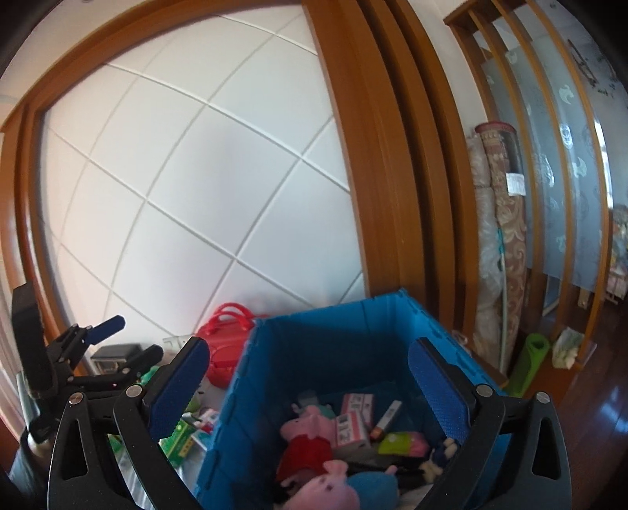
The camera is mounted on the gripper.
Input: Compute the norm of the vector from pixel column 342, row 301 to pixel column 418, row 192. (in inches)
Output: 19 in
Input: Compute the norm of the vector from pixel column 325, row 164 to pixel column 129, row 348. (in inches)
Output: 42 in
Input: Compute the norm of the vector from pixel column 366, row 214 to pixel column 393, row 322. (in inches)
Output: 13 in
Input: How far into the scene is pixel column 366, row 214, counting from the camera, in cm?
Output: 73 cm
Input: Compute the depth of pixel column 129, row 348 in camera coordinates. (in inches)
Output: 31 in
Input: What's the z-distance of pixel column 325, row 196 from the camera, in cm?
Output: 81 cm
